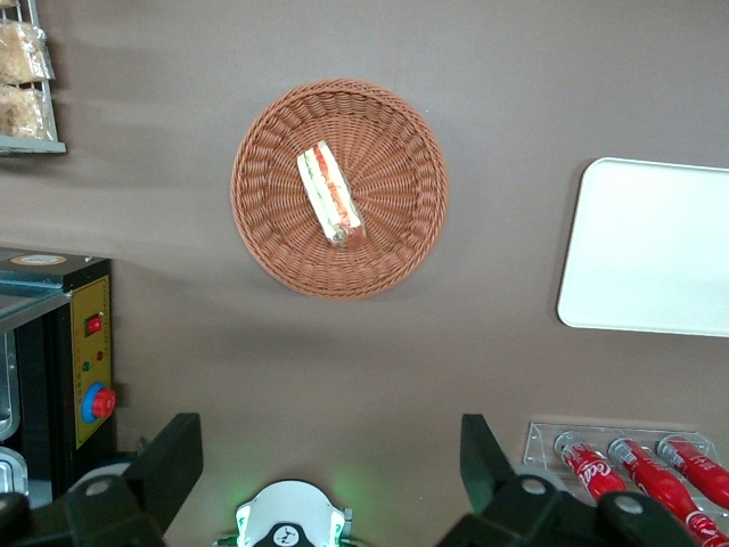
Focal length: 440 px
Q: At what distance from the camera does the reddish-brown wicker basket at pixel <262, 228> appear? No need to be exact. Spell it out. Don't guess: give "not visible" if it isn't shown.
A: sixty-three centimetres
Q: Where in the image can you see the cream tray? Don't guess: give "not visible" if it isn't shown.
A: <649, 245>
Q: camera to the sandwich at pixel <330, 194> distance pls
No need to be exact. Spell it out. Don't guess: give "not visible" if it isn't shown.
A: fifty-six centimetres
